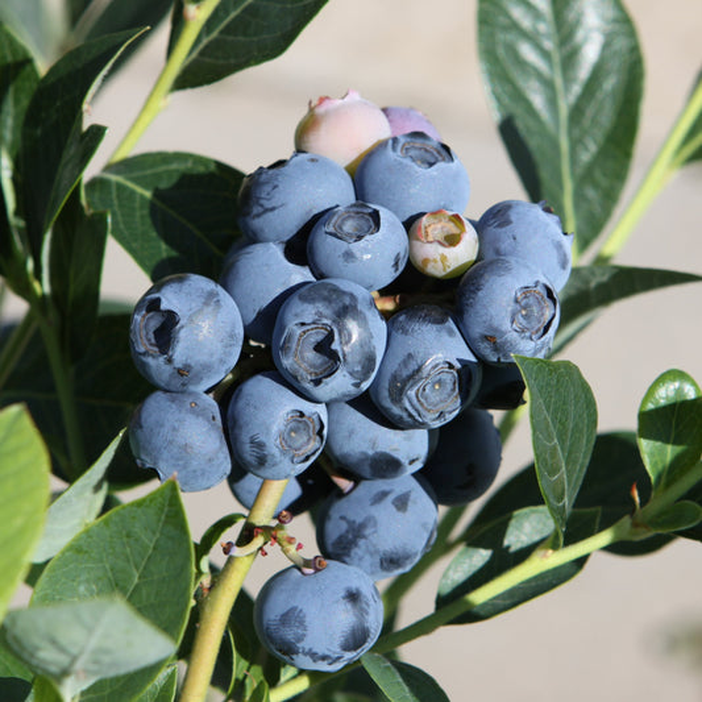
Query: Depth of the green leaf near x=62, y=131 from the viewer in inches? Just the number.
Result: 7.7
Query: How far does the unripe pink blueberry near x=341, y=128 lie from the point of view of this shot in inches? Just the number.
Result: 7.4
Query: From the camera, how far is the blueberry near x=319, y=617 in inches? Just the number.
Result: 6.9
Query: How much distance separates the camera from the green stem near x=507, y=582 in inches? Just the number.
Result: 7.4
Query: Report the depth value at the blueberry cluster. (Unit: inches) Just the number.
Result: 6.5
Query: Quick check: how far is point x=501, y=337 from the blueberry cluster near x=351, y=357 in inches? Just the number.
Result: 0.7
